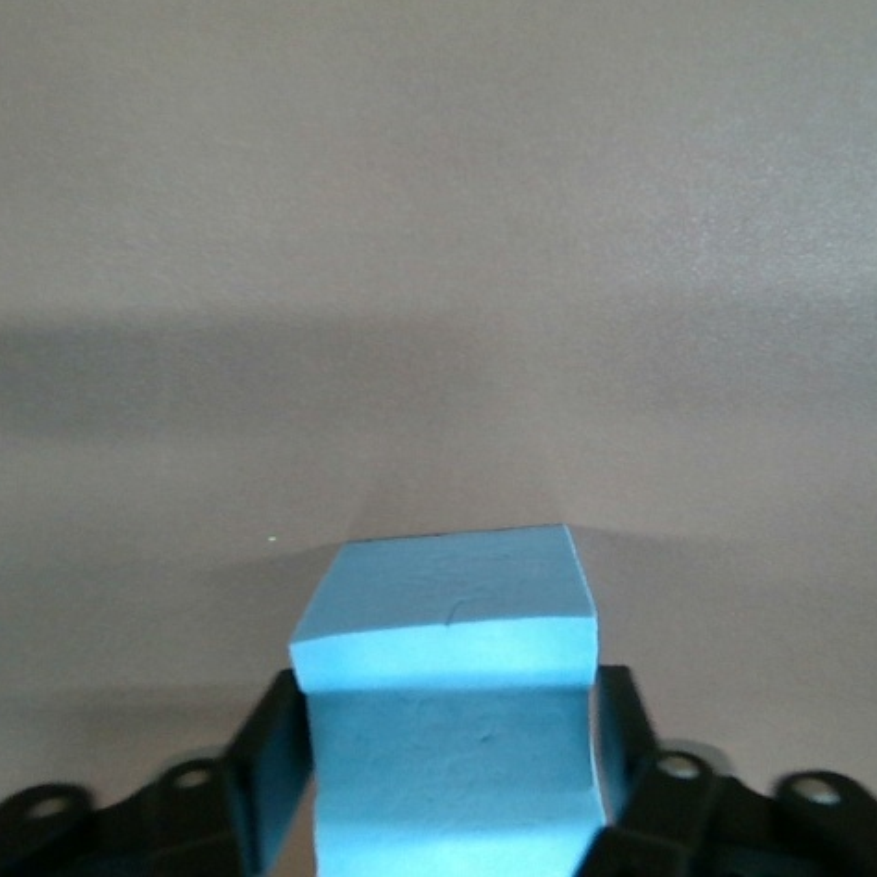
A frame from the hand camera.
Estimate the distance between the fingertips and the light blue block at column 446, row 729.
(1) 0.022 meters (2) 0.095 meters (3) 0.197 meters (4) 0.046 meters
1
